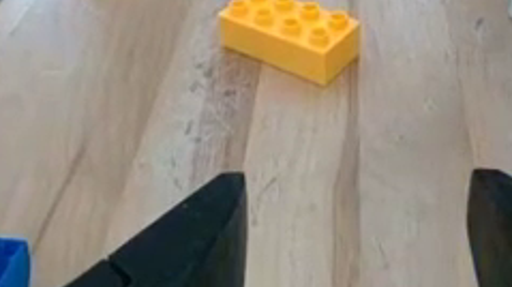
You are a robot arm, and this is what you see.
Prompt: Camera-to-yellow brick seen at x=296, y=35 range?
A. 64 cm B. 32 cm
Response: B.

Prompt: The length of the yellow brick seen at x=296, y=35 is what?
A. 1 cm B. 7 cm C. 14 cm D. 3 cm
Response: B.

